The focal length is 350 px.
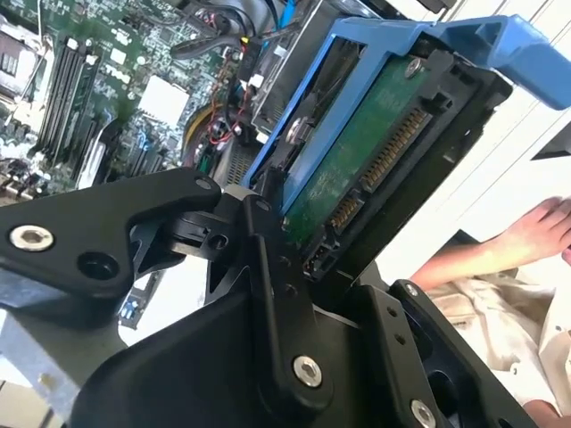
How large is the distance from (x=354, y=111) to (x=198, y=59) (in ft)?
1.031

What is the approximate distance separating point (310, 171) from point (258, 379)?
79mm

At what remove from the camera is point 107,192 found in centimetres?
8.5

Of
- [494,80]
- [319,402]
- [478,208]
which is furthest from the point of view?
[478,208]

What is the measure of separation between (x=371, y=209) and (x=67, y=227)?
0.075m

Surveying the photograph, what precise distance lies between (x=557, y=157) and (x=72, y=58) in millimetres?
690

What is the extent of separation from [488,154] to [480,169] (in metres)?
0.023

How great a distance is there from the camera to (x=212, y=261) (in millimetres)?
112

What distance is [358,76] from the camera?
0.405 ft

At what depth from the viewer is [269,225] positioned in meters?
0.104

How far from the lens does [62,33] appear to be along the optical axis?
361mm

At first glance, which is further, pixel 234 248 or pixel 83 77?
pixel 83 77

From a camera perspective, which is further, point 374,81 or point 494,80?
point 374,81

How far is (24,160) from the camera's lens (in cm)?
42.9

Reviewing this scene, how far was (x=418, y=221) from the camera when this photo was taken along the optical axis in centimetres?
51.4

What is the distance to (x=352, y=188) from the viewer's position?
4.08 inches

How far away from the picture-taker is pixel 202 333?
0.070 metres

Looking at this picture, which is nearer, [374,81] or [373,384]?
[373,384]

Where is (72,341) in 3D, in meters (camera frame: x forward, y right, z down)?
(0.063, -0.038, 0.023)

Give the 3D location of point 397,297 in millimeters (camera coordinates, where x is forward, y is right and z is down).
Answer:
(118, 38, 28)

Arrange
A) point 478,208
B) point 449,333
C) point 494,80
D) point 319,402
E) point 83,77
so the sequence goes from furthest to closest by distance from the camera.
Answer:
point 478,208 → point 83,77 → point 449,333 → point 494,80 → point 319,402

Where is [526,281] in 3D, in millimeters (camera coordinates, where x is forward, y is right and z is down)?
(699, 486, 138)

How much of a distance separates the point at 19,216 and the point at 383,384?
0.267 ft
